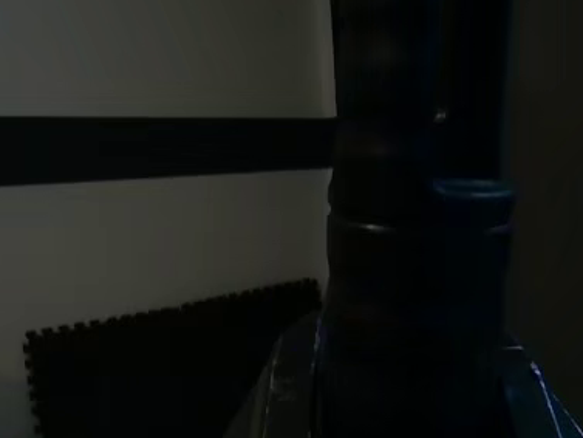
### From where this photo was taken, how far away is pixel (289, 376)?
About 76 millimeters.

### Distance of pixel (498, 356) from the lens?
About 75 millimeters.

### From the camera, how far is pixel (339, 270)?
About 68 millimeters.

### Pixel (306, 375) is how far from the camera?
About 76 millimeters.

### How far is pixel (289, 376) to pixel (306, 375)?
About 2 millimeters.

